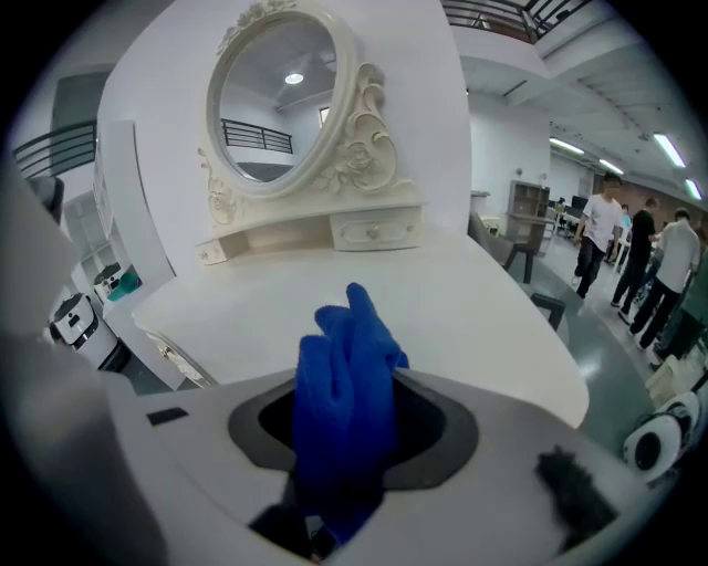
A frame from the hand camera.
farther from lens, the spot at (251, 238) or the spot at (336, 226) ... spot at (251, 238)
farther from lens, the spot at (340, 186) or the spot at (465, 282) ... spot at (340, 186)
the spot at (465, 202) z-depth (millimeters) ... 359
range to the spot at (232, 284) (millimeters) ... 298
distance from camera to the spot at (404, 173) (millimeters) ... 335
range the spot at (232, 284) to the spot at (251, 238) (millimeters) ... 291
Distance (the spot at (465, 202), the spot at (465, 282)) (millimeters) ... 298
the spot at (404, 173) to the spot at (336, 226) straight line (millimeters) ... 209
